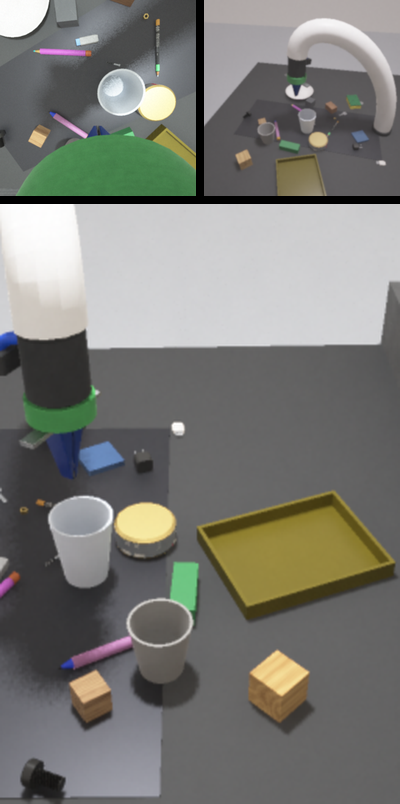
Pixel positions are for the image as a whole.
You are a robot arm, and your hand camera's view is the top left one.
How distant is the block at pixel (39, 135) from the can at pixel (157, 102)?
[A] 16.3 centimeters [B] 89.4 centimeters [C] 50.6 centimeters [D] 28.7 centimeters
[D]
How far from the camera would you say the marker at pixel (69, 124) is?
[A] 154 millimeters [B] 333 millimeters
[B]
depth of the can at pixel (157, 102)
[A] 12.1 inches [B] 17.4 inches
[A]
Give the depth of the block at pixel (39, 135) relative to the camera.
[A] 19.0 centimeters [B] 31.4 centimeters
[B]
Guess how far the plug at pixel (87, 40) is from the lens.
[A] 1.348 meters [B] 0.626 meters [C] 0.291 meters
[C]
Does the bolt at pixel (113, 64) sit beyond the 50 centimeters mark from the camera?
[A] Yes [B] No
[B]
